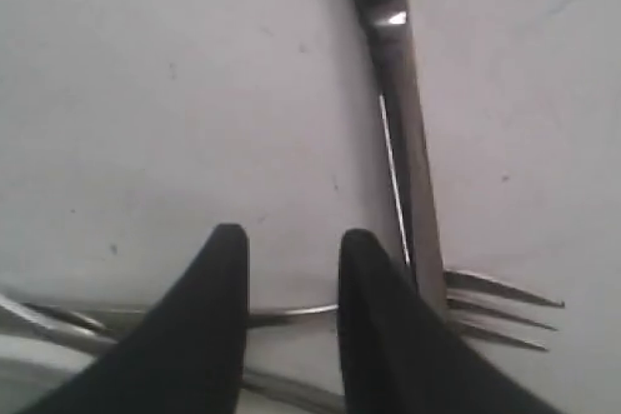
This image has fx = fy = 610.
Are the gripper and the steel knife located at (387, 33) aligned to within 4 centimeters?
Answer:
Nope.
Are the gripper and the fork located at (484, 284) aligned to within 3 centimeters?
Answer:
Nope.
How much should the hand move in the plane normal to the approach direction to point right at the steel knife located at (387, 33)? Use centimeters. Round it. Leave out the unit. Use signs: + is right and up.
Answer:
[2, 5]
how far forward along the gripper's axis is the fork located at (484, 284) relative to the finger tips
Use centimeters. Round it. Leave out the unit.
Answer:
5
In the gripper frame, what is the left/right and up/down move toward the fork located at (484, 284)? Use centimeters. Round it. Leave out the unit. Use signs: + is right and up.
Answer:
[5, -3]
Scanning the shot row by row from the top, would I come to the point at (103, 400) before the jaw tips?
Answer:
Nope.
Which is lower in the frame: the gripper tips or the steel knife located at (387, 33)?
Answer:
The gripper tips.
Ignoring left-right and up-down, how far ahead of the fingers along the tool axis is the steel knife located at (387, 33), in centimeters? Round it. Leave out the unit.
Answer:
4
